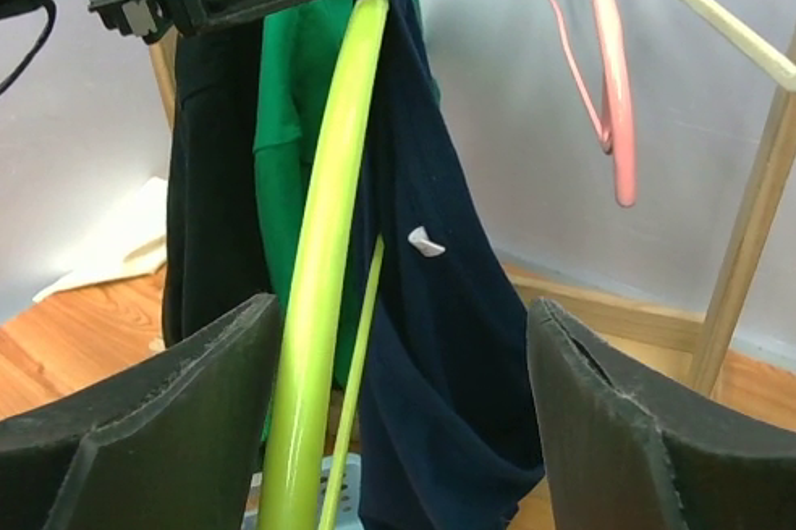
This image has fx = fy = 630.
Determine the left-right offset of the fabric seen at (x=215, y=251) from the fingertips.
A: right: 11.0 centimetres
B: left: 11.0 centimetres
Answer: B
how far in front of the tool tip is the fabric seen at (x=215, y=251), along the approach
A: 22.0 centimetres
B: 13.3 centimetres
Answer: B
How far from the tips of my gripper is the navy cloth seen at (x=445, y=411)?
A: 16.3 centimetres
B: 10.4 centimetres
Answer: A
